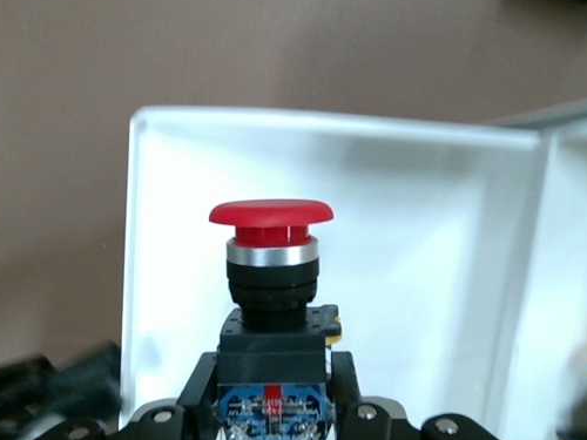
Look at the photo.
The z-distance from the camera to the spot at pixel column 230, row 259 is 14.6cm.
From the look of it, the spot at pixel column 139, row 364 is 32.9cm from the camera.
From where the picture was taken, the spot at pixel column 538, row 108 is about 36.1cm away.
In this image, the depth of the spot at pixel column 573, row 96 is roughly 35.9cm.
